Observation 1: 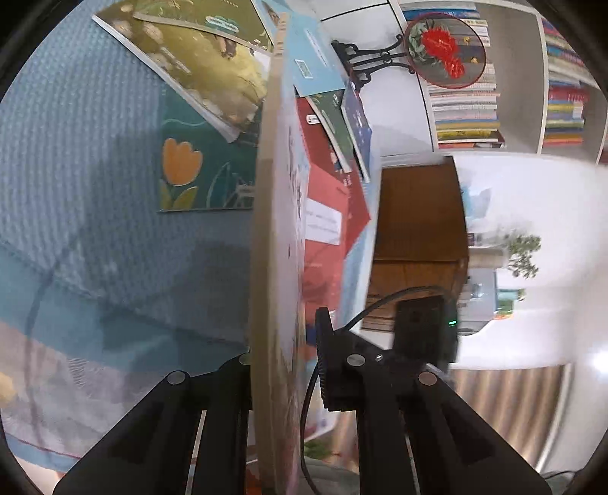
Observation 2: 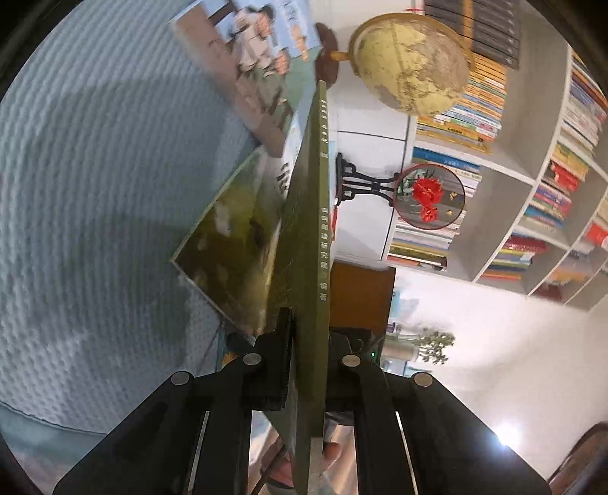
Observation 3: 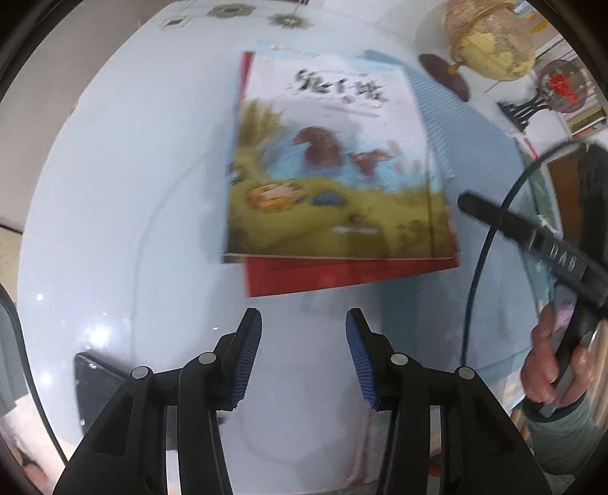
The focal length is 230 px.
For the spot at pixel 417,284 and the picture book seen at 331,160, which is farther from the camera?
The spot at pixel 417,284.
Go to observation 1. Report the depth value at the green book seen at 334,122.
Approximately 30.1 cm.
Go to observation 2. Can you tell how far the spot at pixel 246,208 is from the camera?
Approximately 18.9 cm.
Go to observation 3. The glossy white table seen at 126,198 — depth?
Approximately 15.5 cm.
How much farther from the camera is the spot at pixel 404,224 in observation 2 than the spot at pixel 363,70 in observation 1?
30.1 cm.
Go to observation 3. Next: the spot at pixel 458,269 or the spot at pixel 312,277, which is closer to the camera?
The spot at pixel 312,277.
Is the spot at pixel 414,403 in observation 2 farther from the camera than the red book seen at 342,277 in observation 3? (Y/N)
N.
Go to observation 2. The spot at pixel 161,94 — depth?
Approximately 8.3 cm.
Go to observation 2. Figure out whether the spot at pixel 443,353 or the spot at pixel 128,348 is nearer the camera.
The spot at pixel 128,348.
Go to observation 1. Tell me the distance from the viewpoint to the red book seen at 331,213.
Approximately 29.7 cm.
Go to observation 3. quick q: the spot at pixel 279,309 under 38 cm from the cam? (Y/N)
Y.
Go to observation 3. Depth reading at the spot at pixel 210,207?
Approximately 17.0 cm.
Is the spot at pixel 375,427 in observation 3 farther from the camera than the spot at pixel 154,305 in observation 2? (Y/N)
Y.
